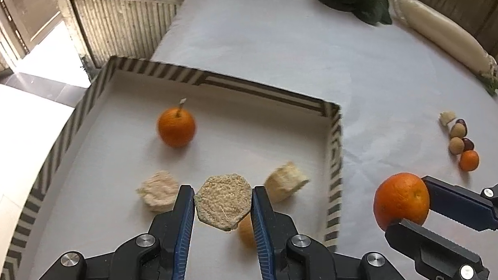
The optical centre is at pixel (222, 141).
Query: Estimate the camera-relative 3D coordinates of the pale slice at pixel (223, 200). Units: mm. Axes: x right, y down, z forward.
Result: (1, 31, 115)
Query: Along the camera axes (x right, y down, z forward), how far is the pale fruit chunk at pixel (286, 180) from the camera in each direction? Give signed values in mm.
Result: (47, 33, 174)
